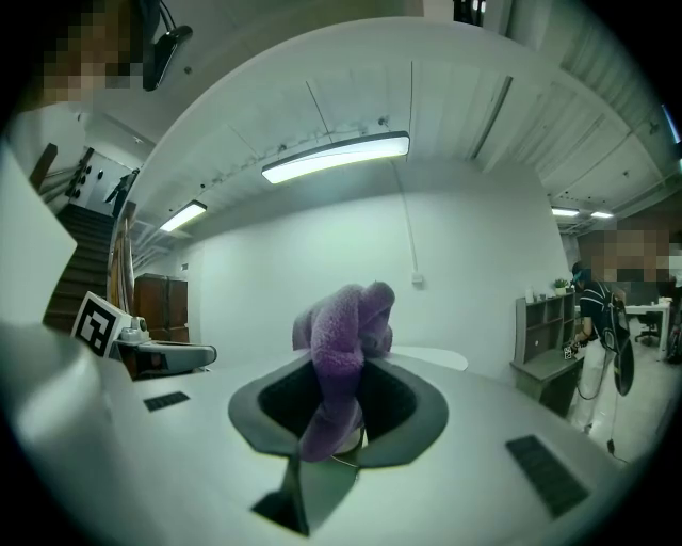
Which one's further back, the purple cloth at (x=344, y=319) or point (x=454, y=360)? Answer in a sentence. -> When the purple cloth at (x=344, y=319) and point (x=454, y=360) are compared by camera distance, the farther is point (x=454, y=360).
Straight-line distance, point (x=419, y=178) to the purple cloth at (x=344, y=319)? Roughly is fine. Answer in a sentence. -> Measured point to point, point (x=419, y=178) and the purple cloth at (x=344, y=319) are 6 ft apart.
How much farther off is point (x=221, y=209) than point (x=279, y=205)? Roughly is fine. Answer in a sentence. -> Point (x=221, y=209) sits deeper in the scene than point (x=279, y=205), by 1 ft.
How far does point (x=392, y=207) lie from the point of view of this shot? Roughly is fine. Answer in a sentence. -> Point (x=392, y=207) sits 5 ft from the camera.
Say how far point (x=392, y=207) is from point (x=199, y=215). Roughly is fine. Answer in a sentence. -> The real-world distance between point (x=392, y=207) and point (x=199, y=215) is approximately 10 ft.
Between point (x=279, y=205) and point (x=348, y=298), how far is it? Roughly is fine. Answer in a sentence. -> Measured point to point, point (x=348, y=298) and point (x=279, y=205) are 7 ft apart.
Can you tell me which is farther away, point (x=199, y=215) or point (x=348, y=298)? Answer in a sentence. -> Depth comparison of point (x=199, y=215) and point (x=348, y=298): the farther is point (x=199, y=215).
